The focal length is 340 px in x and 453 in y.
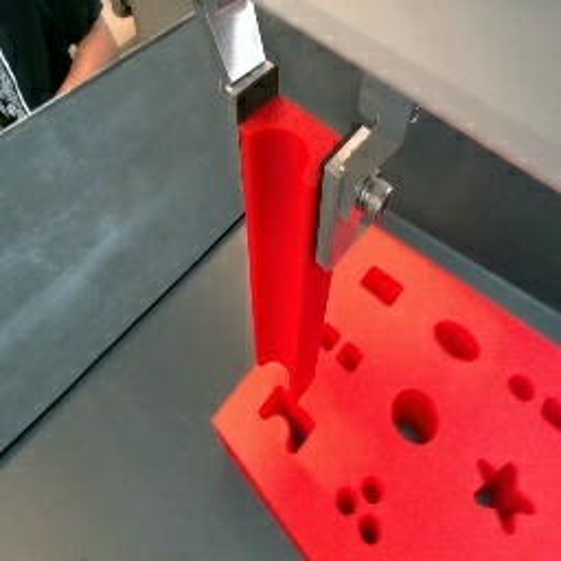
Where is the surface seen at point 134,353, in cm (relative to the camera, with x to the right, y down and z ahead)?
(-15.3, 6.1, 37.5)

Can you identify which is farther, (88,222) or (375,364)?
(88,222)

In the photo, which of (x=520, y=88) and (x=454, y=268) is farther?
(x=454, y=268)

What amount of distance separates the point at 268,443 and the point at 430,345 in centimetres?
15.0

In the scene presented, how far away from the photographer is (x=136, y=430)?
33.1 centimetres

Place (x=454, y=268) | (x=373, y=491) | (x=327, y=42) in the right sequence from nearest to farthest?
(x=327, y=42)
(x=373, y=491)
(x=454, y=268)

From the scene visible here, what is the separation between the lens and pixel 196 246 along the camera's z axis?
0.43 metres

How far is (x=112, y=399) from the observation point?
35.0 centimetres

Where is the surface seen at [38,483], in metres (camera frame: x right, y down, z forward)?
(-0.220, 0.142, 0.316)

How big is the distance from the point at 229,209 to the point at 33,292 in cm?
23.2

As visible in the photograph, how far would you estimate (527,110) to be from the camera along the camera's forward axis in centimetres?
6.3

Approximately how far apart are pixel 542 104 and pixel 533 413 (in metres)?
0.26

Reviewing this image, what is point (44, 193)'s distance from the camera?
1.214 feet

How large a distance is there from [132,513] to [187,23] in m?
0.44

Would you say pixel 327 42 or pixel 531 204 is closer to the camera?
pixel 327 42

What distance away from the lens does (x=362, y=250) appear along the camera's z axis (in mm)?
349

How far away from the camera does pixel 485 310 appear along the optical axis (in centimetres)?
30.0

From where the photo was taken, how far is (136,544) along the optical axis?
0.28 meters

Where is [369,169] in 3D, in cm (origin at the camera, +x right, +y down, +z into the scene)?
(2.9, -2.5, 10.3)

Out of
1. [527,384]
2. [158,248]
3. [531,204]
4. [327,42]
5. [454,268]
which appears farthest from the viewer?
[158,248]

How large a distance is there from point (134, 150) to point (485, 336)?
403 mm

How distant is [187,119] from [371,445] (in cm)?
36.8

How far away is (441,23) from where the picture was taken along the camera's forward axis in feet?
0.22
